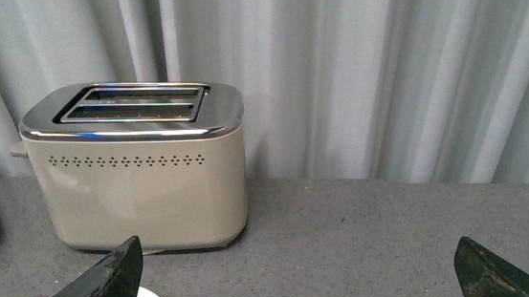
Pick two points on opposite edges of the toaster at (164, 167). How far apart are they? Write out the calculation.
True size ~ 23.7 cm
Edge pixels: (33, 167), (244, 167)
Apparent size = 244 - 33 = 211 px
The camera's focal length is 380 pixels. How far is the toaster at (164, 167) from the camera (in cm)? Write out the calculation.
Depth = focal length * true size / apparent size = 380 * 23.7 / 211 = 42.7 cm
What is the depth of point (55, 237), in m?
0.521
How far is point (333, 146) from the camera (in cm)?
64.5
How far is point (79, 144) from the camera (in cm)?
39.8
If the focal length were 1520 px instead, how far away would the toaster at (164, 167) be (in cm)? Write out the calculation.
Depth = focal length * true size / apparent size = 1520 * 23.7 / 211 = 170.7 cm
